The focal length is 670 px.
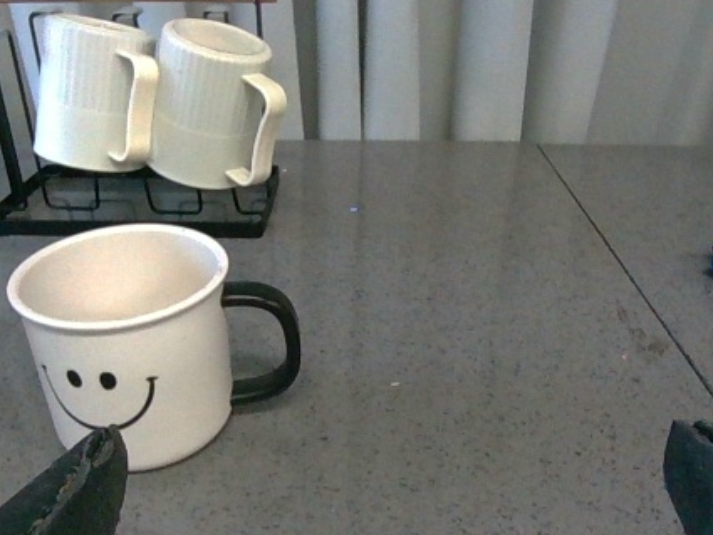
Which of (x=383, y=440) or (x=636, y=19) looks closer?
(x=383, y=440)

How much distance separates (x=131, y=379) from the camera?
0.886ft

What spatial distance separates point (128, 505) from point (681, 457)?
251mm

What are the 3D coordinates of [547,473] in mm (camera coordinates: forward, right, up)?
(308, 88, -95)

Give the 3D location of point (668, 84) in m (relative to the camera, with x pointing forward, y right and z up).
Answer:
(0.775, 0.351, 0.206)

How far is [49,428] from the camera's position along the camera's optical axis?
0.325m

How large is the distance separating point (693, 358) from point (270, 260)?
0.932ft

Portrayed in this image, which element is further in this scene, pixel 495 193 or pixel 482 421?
pixel 495 193

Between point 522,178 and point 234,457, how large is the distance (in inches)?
17.43

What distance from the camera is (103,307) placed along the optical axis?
0.332 meters

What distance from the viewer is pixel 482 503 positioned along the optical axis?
29.1cm

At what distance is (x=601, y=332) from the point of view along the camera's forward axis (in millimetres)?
416

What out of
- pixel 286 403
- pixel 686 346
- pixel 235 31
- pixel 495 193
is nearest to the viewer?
pixel 286 403

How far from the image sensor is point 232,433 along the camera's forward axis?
0.327 meters

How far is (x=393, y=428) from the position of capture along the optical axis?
33.3 centimetres

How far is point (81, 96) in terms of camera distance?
1.492ft

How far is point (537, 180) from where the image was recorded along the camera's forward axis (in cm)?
65.1

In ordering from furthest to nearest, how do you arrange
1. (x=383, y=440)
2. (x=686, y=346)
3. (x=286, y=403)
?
(x=686, y=346) > (x=286, y=403) > (x=383, y=440)

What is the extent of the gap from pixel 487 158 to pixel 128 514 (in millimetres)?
538

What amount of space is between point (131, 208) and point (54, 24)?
0.542 feet

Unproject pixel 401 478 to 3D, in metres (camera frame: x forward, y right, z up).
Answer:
(0.303, 0.020, -0.097)

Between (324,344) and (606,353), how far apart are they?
16.6 centimetres

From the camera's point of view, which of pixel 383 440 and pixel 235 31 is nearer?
pixel 383 440
